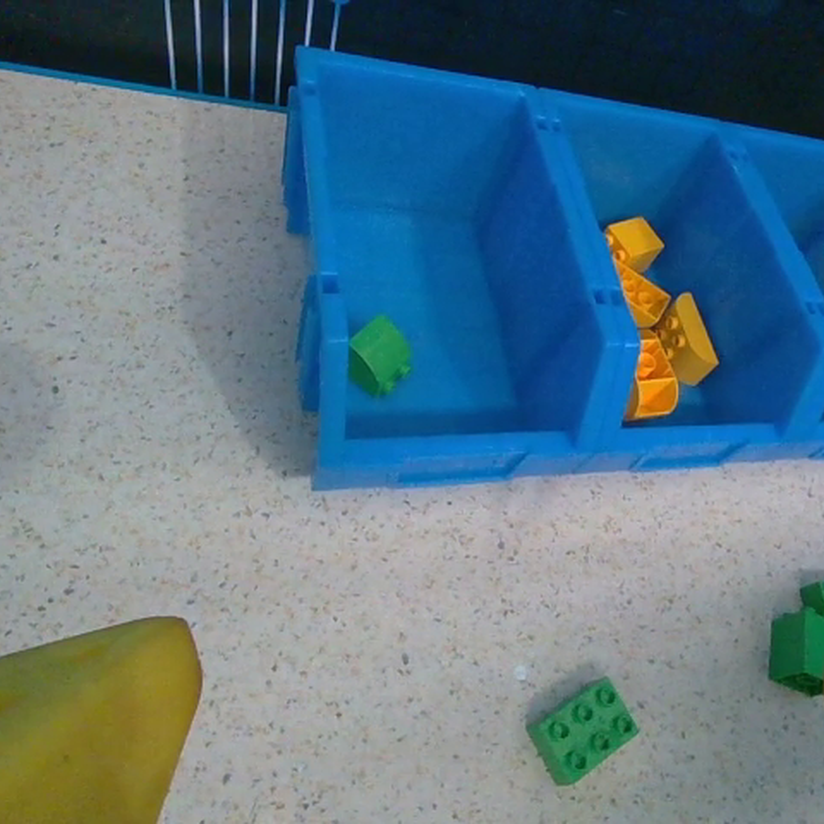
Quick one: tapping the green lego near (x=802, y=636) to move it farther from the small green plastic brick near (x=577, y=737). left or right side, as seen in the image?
left
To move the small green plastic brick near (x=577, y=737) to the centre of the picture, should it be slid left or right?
left
